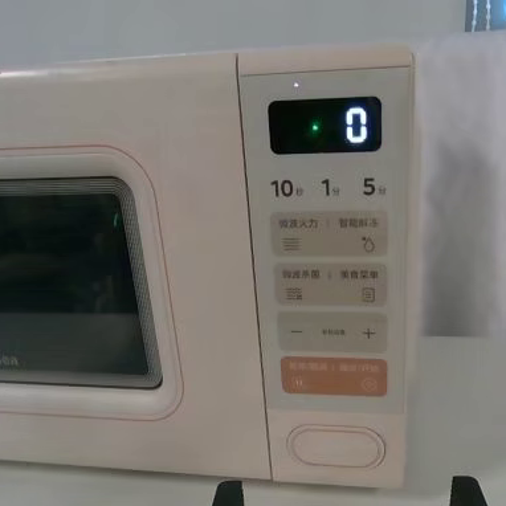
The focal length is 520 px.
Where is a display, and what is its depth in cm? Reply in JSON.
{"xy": [345, 125], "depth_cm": 24.1}
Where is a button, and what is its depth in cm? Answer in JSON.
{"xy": [333, 447], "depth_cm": 30.9}
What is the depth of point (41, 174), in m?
0.273
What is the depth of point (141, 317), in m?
0.300
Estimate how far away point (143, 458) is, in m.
0.334
